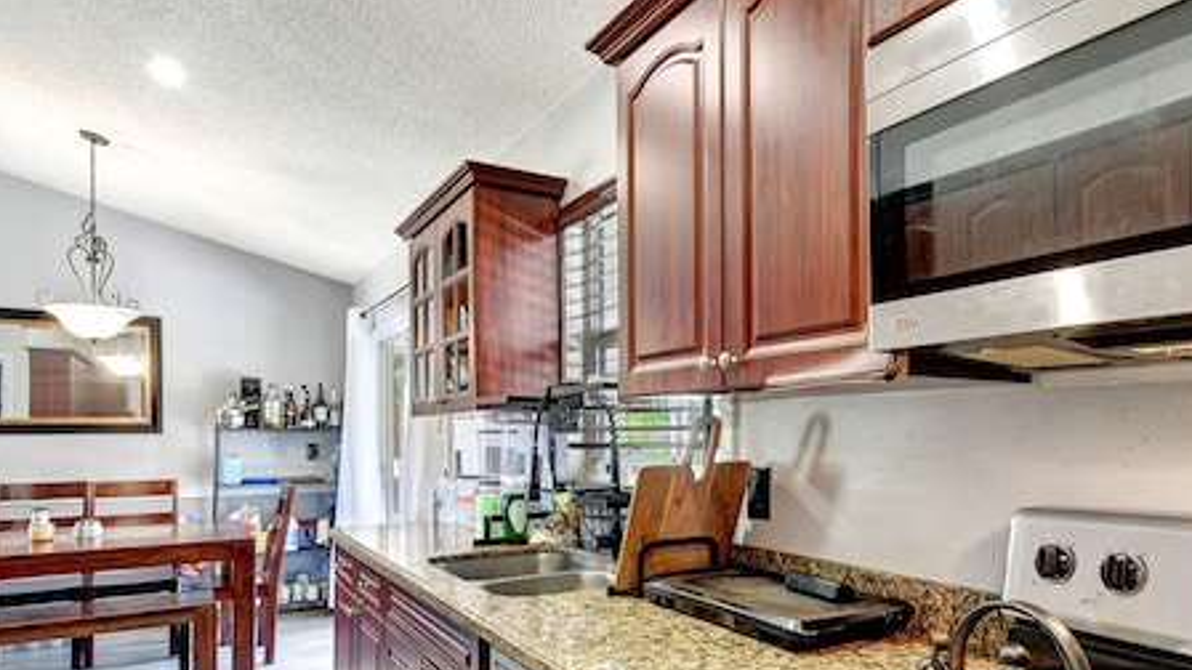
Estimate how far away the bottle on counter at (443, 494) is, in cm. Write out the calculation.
Opposite edges: (445, 471), (444, 524)
True span ≈ 27.0 cm
Span in the image = √((445 - 444)² + (524 - 471)²) = 53 px
Focal length ≈ 790 px
Distance from the camera = focal length × true span / span in the image = 790 × 27.0 / 53 = 402.5 cm
